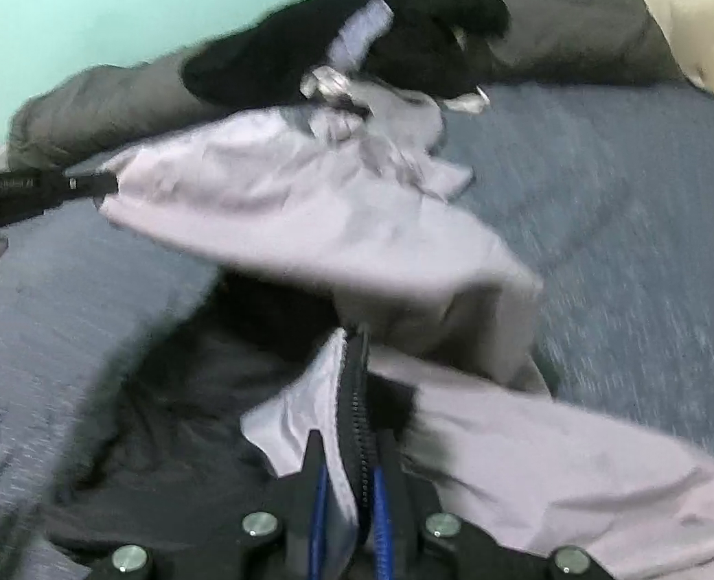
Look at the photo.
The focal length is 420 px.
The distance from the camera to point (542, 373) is 0.281m.
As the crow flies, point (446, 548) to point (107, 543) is 0.211m.
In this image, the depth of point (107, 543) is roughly 0.174m.
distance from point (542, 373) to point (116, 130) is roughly 1.085m
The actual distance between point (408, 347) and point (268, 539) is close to 0.175m.
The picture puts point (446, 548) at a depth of 0.067m.
